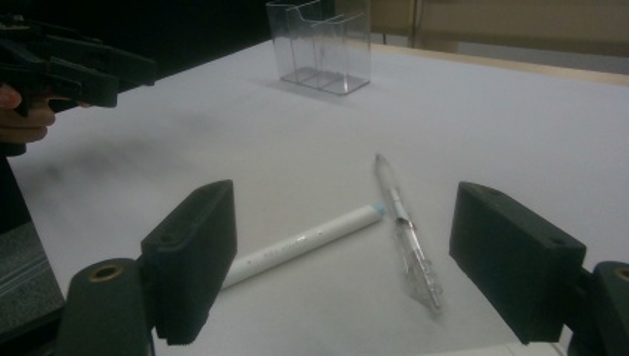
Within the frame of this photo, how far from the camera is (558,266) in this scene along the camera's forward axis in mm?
64

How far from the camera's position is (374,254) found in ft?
0.667

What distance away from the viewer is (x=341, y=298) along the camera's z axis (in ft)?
0.593

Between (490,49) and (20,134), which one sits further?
(490,49)

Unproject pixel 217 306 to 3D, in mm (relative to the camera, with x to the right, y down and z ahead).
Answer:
(-56, 74, 185)

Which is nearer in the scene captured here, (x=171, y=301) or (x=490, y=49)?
(x=171, y=301)

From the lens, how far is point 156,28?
1082 millimetres

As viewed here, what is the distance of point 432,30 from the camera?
1.712 m

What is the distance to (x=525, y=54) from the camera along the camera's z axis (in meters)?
1.514

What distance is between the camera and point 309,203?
249mm

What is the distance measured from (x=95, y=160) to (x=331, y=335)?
0.311 metres

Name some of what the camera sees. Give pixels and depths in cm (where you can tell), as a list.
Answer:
- clear pen (404, 230)
- white pen (300, 244): 20.4 cm

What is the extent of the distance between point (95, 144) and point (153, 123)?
6.6cm

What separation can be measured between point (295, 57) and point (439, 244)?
1.053 ft

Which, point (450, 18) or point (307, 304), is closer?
point (307, 304)

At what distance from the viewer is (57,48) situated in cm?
26.5

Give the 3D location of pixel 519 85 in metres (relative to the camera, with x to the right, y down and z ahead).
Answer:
(0.242, -0.109, 0.376)
